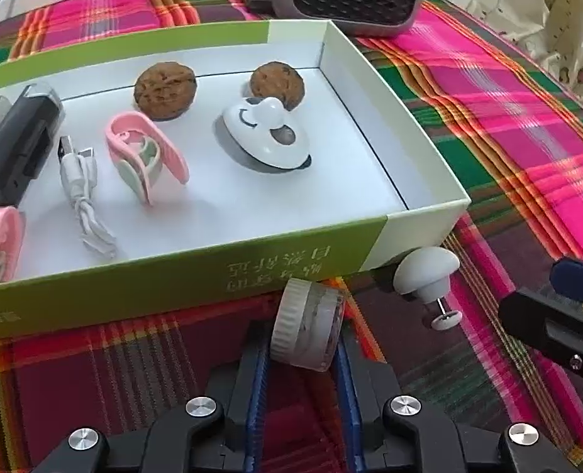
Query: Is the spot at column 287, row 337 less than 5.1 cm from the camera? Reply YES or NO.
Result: NO.
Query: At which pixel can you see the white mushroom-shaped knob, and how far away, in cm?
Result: column 428, row 273, 12.8 cm
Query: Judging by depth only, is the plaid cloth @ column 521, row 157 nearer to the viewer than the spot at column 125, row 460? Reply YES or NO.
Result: NO.
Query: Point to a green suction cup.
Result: Can't see any green suction cup.
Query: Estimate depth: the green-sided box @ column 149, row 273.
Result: Around 10.5 cm.
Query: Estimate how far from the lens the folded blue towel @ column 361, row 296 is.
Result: Can't see any folded blue towel.
